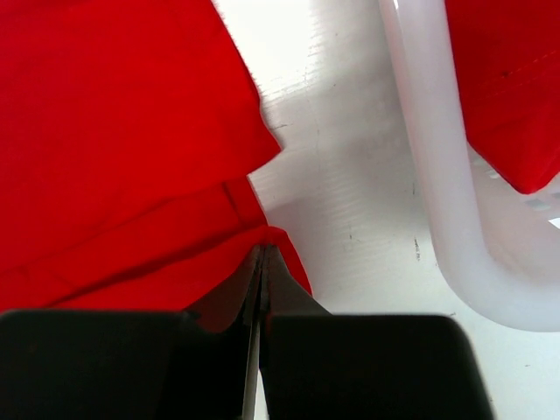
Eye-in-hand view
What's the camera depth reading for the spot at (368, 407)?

2.9 cm.

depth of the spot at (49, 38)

16.7 cm.

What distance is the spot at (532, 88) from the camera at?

11.2 cm.

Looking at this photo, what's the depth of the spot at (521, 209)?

13.5 cm.

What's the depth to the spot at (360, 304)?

22.0 cm.

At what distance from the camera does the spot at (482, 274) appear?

9.5 cm.

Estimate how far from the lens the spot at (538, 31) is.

10.1 cm.

